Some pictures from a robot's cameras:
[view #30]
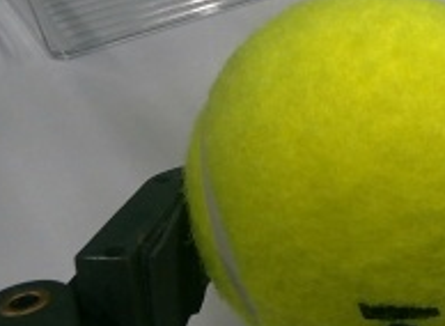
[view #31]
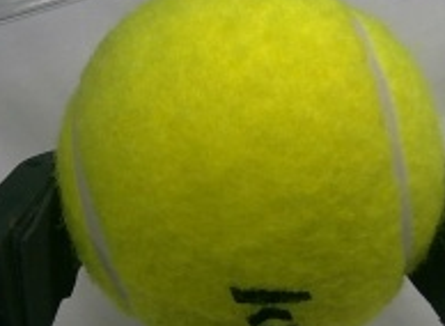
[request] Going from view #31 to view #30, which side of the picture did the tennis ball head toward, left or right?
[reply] right
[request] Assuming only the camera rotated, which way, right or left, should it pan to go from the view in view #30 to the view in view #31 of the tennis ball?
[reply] right
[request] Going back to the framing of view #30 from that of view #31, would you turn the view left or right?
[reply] left
